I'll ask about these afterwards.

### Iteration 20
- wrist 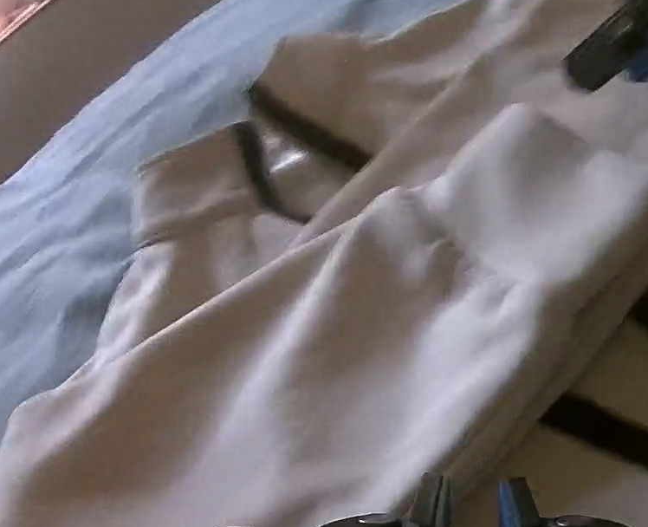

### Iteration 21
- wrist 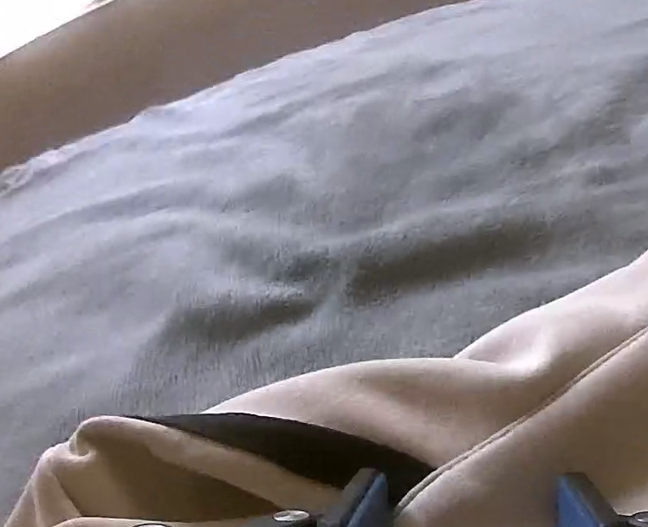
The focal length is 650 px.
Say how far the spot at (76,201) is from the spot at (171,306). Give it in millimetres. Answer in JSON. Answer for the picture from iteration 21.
{"value_mm": 287}

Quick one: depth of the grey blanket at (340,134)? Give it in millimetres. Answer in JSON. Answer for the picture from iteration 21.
{"value_mm": 455}

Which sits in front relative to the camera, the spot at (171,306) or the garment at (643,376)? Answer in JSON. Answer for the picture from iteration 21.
{"value": "garment at (643,376)"}

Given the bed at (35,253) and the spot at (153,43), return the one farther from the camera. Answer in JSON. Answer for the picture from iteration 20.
{"value": "spot at (153,43)"}

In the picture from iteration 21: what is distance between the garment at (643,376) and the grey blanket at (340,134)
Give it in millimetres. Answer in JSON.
{"value_mm": 333}

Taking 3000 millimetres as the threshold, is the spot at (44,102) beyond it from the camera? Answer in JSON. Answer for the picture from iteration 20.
{"value": false}

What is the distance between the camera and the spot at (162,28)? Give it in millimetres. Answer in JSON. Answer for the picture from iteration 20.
{"value_mm": 1487}

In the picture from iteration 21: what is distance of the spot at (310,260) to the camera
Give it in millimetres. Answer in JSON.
{"value_mm": 309}

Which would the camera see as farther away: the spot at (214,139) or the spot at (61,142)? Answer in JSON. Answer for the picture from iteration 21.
{"value": "spot at (61,142)"}

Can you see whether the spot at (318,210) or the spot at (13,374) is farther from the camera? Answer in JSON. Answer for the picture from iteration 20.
{"value": "spot at (13,374)"}

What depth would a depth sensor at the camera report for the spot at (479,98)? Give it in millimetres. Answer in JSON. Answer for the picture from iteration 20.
{"value_mm": 346}

